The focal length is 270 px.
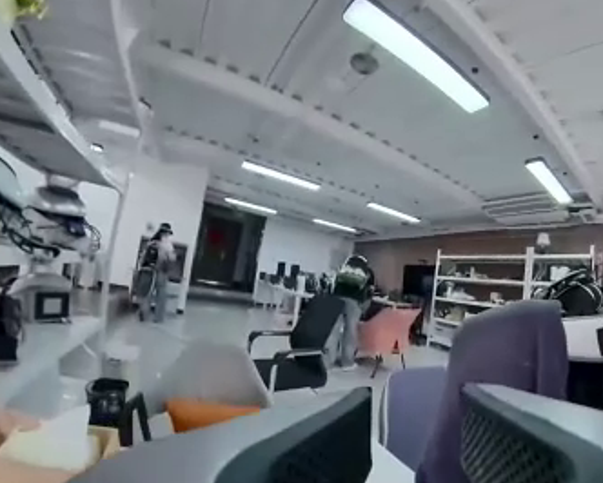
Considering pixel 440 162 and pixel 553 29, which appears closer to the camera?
pixel 553 29

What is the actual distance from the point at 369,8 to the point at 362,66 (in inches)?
16.79

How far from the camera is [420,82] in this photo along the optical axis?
2098 mm

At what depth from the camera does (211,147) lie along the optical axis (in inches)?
182.02

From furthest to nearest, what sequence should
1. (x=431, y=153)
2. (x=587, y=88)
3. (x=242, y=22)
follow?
(x=431, y=153), (x=242, y=22), (x=587, y=88)

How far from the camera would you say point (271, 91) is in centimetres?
285.5

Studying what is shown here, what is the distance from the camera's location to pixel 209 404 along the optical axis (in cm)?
101.0

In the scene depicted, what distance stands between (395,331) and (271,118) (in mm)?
3053

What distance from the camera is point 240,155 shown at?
474.7cm

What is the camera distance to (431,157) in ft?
10.762

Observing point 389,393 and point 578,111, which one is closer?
point 389,393

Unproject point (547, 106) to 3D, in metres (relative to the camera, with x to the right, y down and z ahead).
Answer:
(1.991, -1.264, 1.595)

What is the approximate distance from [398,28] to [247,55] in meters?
1.623

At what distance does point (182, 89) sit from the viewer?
3.223 m

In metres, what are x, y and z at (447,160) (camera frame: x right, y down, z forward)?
(1.864, -1.126, 3.219)

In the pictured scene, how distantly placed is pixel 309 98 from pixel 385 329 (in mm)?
2755

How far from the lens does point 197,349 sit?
1.127 m
